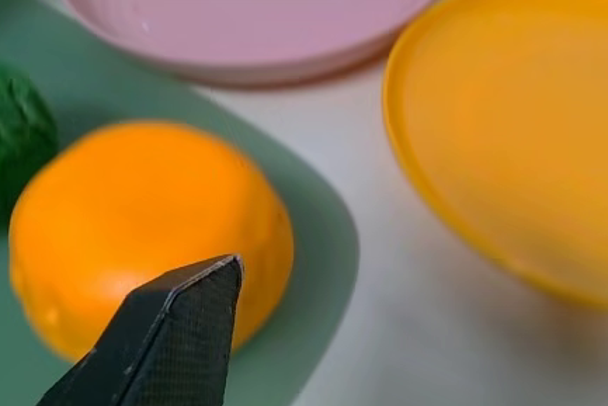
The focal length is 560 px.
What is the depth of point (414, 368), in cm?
18.3
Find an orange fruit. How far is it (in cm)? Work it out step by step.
Location: (143, 200)
Edge pixels: (11, 248), (289, 226)
Apparent size = √((289 − 11)² + (248 − 226)²) = 279 px
Actual size ≈ 7.0 cm
Depth = focal length × actual size / apparent size = 560 × 7.0 / 279 = 14.1 cm
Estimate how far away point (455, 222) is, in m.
0.206
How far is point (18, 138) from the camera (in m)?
0.176
